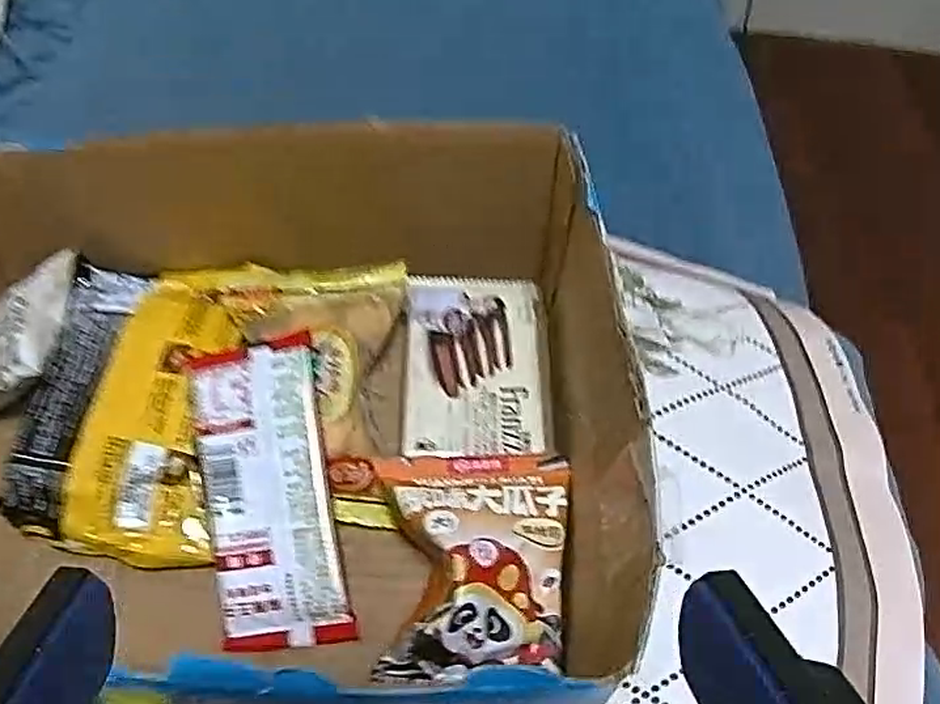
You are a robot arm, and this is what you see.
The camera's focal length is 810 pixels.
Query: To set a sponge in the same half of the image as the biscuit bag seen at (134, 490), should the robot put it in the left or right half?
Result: left
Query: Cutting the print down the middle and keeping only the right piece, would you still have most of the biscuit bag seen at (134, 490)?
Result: no
